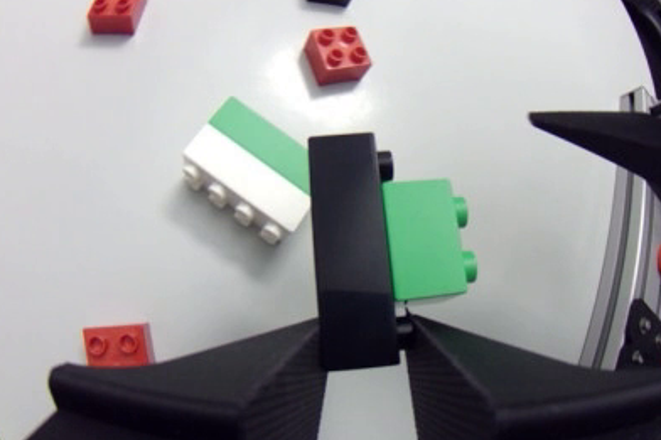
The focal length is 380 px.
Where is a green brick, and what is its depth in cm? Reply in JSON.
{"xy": [427, 243], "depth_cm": 10.9}
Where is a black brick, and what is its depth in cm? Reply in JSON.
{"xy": [348, 235], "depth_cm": 11.0}
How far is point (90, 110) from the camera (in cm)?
16.8
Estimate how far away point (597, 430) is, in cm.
4.0
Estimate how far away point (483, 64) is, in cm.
28.7
